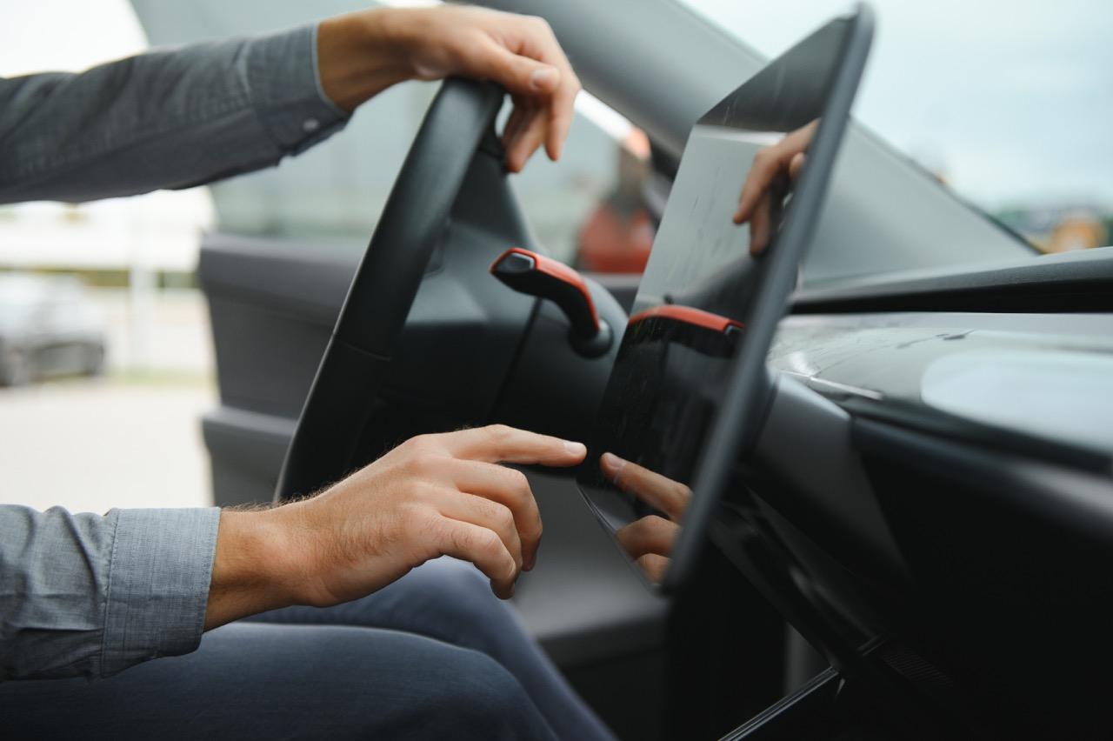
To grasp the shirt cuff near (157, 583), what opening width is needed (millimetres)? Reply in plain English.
The width across the shirt cuff near (157, 583) works out to 58 mm.
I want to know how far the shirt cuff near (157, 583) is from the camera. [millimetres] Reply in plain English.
The shirt cuff near (157, 583) appears at a camera distance of 731 mm.
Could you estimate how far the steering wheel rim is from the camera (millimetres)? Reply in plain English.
The steering wheel rim has a depth from the camera of 898 mm.
